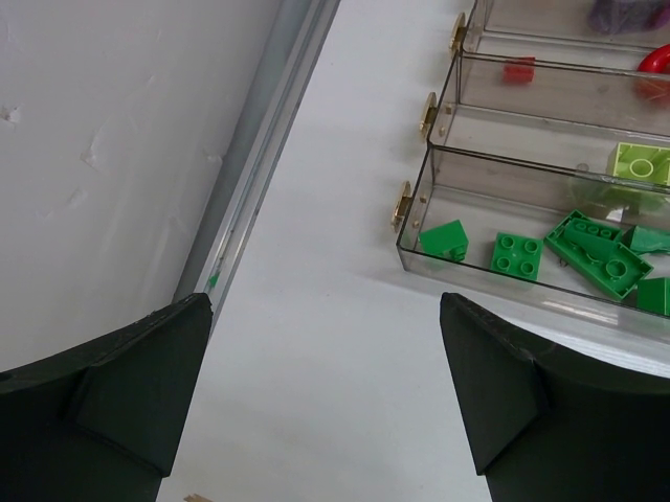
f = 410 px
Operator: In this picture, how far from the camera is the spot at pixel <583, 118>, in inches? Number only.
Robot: 13.0
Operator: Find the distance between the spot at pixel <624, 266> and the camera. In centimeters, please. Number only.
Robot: 27.8
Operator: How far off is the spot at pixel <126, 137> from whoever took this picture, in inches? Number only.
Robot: 12.9
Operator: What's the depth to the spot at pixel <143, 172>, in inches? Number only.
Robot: 13.9
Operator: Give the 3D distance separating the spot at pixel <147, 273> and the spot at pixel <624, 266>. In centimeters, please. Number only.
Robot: 39.2
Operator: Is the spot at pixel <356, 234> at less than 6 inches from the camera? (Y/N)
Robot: N
